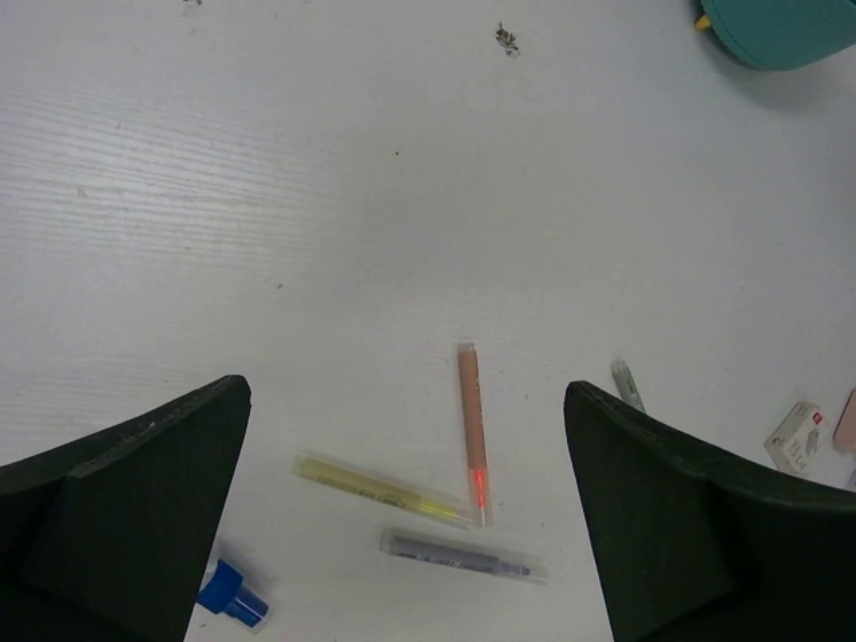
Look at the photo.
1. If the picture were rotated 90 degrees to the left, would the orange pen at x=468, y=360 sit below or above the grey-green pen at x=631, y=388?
below
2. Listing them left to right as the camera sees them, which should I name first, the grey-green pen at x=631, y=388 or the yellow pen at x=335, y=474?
the yellow pen
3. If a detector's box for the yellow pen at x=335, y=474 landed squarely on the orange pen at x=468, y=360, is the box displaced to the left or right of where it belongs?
right
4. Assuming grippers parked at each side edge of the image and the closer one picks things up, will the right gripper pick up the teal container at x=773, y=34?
yes
